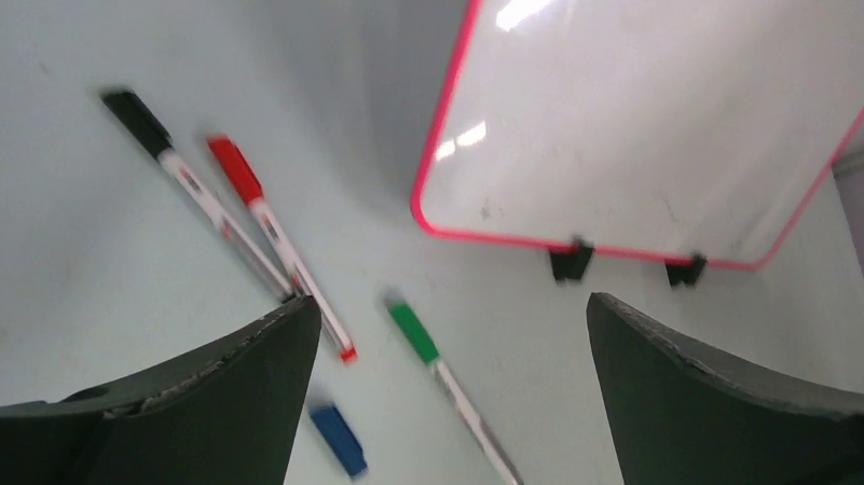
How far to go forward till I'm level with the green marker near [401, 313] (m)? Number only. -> 0.066
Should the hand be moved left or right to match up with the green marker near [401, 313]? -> left
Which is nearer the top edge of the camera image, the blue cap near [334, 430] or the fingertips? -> the fingertips
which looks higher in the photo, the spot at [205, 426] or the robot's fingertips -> the robot's fingertips
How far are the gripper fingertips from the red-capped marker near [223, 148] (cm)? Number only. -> 17.5
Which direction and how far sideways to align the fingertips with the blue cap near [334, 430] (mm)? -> left by 61
